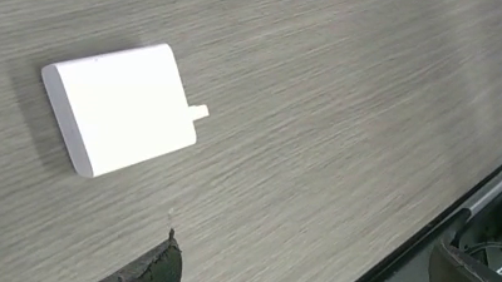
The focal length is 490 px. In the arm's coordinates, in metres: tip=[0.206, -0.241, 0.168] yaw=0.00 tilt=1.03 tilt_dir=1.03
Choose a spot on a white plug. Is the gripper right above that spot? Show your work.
White plug: pixel (119, 103)
Where the gripper would land: (122, 209)
Offset right in the image ~ -0.012 m
Offset up in the image ~ 0.054 m
Image right, in the arm's axes = (cos(yaw), sin(yaw)) = (cos(0.00), sin(0.00)) = (1.000, 0.000)
Image up, in the arm's axes = (-sin(yaw), cos(yaw)) = (0.000, 1.000)
Move = offset right * image right + offset up * image up = -0.012 * (1.000, 0.000) + 0.054 * (0.000, 1.000) = (-0.012, 0.054) m
Target = tip + move = (0.206, -0.241) + (-0.012, 0.054) = (0.194, -0.187) m
Distance to move = sqrt((-0.012)**2 + 0.054**2) = 0.055 m
Lined up (within 0.02 m)? 0.055 >= 0.02, so no
